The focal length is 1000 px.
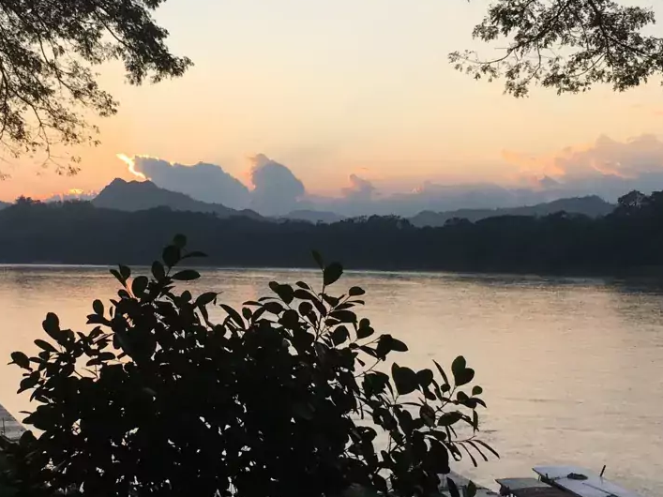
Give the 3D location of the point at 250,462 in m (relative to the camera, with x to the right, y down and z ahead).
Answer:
(-0.12, 0.32, 1.51)

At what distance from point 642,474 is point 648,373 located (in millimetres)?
9331

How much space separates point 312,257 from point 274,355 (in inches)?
13.6

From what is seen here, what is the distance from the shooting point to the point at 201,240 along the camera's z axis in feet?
162

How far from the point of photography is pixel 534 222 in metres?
57.6

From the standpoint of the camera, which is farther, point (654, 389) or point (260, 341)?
point (654, 389)

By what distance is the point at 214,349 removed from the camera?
5.16ft

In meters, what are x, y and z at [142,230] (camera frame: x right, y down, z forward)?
(-8.85, -0.85, 46.25)

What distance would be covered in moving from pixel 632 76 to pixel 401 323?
31.4 meters

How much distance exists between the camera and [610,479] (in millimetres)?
21480

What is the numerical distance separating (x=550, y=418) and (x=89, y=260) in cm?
3666

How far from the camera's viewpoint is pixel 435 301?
46933 mm

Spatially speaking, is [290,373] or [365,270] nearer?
[290,373]

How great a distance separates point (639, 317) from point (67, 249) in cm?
3358

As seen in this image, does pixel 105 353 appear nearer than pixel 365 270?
Yes

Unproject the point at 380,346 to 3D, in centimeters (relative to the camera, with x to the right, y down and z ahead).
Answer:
(8, 17, 172)

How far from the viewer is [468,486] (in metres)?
1.58

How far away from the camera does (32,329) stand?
1393 inches

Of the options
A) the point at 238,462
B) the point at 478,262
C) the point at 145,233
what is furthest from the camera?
the point at 478,262

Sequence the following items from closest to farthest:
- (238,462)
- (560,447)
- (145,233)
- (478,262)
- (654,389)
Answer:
(238,462), (560,447), (654,389), (145,233), (478,262)

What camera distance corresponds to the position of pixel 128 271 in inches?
71.8

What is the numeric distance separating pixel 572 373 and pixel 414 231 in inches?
825

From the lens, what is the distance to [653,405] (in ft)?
90.2
